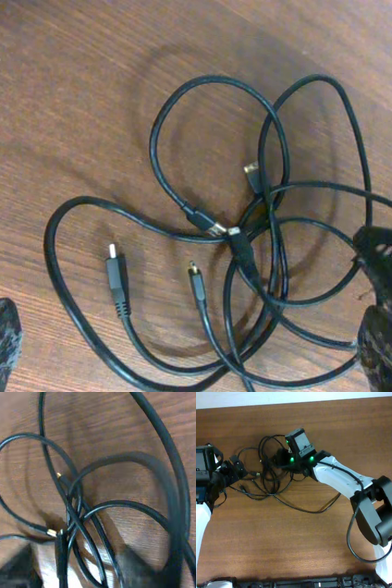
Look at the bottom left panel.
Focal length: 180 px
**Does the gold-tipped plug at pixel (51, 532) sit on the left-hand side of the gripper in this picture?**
yes

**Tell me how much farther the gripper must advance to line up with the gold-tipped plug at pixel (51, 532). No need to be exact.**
10cm

